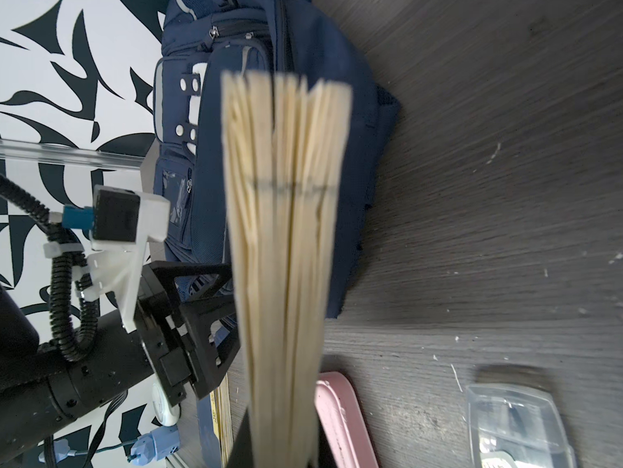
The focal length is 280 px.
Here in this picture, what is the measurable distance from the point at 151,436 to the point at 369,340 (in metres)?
0.639

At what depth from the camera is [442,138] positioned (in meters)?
0.199

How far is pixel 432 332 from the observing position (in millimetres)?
208

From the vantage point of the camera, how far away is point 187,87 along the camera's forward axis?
0.369 m

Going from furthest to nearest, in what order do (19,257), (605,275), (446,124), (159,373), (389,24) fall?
(19,257), (389,24), (446,124), (159,373), (605,275)

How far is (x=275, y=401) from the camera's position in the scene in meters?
0.057

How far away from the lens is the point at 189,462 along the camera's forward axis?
22.72 inches

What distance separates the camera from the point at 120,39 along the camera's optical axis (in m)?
0.465

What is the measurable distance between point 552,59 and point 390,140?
94 millimetres

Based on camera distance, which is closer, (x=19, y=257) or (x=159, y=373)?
(x=159, y=373)

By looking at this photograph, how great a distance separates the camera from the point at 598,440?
0.151 metres

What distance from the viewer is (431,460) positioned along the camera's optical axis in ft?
0.695

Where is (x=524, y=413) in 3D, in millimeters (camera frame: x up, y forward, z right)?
(-94, 165, 119)

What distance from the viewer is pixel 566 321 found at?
15.9 cm

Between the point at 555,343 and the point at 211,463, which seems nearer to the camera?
the point at 555,343

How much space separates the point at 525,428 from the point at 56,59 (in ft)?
2.514

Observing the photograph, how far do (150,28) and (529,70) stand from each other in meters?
0.554

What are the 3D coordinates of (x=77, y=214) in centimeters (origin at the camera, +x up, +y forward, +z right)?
(1.1, 15.1, -13.8)

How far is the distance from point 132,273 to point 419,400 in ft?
0.734

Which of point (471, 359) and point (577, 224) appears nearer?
point (577, 224)

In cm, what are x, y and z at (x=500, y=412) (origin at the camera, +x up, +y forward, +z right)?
(-9.9, 17.4, 11.2)

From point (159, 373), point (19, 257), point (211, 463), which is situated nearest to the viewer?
point (159, 373)

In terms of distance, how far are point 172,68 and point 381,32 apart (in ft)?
0.996
